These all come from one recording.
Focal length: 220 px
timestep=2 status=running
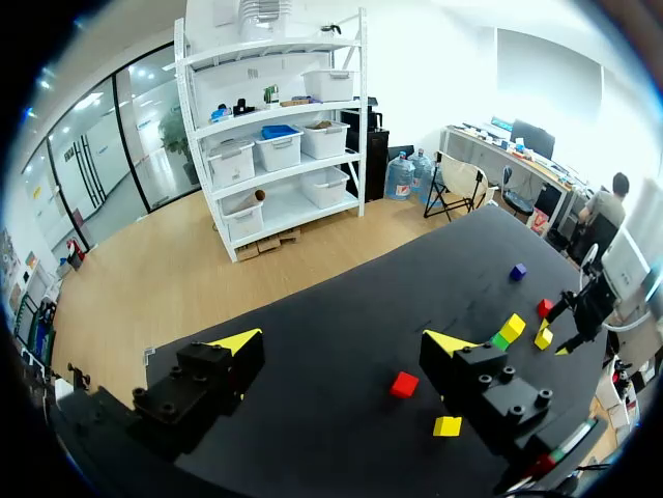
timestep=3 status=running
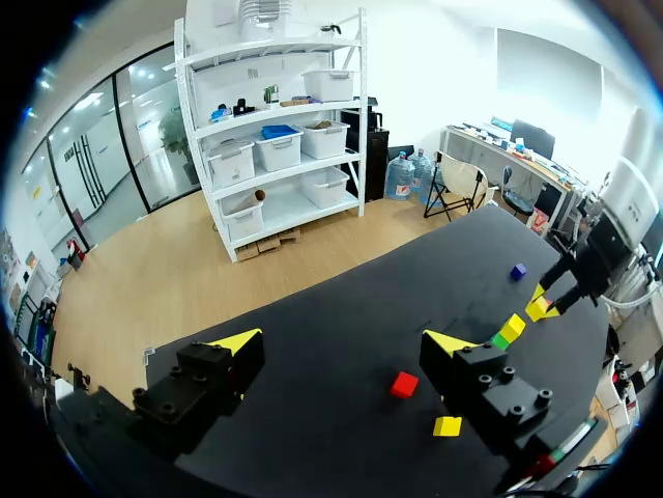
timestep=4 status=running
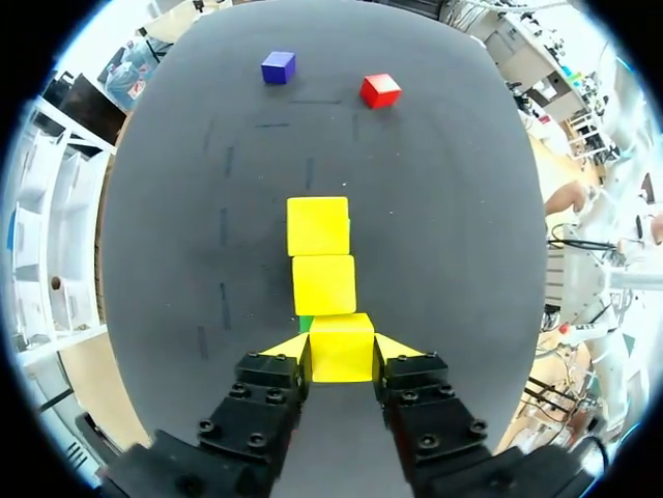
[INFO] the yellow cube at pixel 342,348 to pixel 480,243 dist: 0.2 m
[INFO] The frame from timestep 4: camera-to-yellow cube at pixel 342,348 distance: 0.1 m
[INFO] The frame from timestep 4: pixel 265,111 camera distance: 0.2 m
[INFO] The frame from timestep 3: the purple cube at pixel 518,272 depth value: 0.4 m
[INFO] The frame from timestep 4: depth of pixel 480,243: 0.2 m
